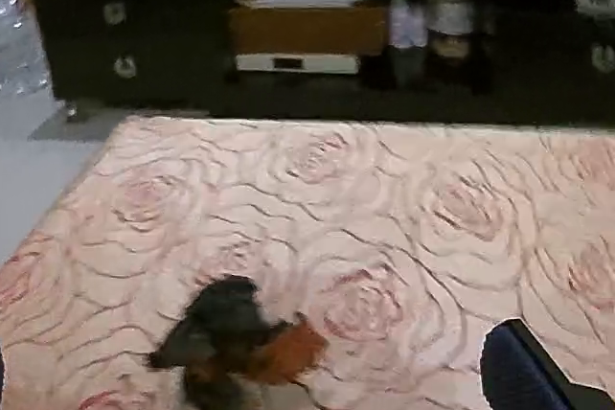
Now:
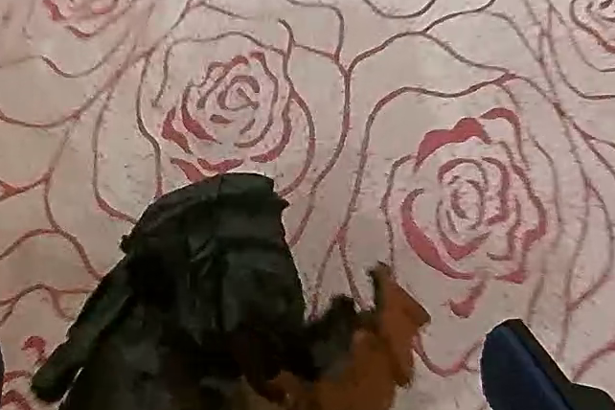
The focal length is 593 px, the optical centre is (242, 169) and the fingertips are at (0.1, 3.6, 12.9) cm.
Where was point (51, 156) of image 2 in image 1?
[129, 292]
